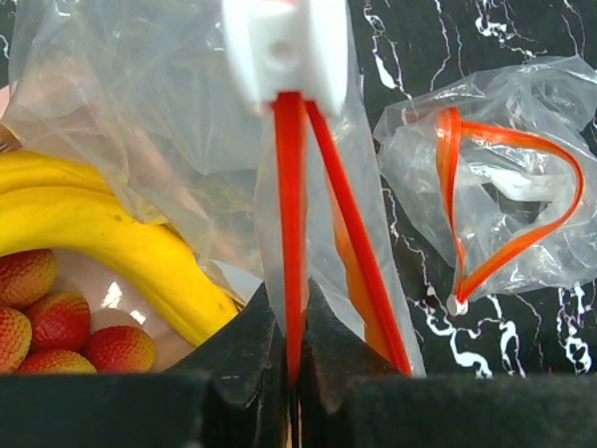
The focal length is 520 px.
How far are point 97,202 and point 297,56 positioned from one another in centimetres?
19.2

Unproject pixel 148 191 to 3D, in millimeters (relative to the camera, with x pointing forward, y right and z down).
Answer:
(229, -66, -14)

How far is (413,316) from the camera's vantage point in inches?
15.73

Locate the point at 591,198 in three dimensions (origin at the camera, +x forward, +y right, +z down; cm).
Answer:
(37.4, 21.1, -1.9)

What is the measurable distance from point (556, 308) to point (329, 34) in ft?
1.53

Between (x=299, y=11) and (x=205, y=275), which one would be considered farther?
(x=205, y=275)

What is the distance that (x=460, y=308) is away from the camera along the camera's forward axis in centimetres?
39.7

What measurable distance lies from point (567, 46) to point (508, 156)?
0.14m

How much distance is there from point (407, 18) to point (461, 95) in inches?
2.81

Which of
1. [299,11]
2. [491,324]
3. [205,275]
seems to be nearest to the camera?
[299,11]

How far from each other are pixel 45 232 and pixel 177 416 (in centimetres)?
21.5

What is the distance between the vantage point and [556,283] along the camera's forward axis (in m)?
0.40

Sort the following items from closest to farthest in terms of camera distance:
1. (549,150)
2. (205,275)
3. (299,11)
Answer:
(299,11), (205,275), (549,150)

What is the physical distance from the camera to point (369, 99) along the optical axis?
1.208 ft

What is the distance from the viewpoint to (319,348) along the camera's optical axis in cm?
8.8

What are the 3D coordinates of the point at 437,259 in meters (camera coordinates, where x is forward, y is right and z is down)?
(0.404, 0.107, 0.027)

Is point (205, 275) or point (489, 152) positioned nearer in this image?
point (205, 275)

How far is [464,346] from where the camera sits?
1.384 ft

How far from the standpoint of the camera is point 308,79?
67 millimetres

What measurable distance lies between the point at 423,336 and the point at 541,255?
10.6cm

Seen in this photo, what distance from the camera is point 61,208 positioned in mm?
225

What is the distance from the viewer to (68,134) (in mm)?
216

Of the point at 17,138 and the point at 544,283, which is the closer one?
the point at 17,138
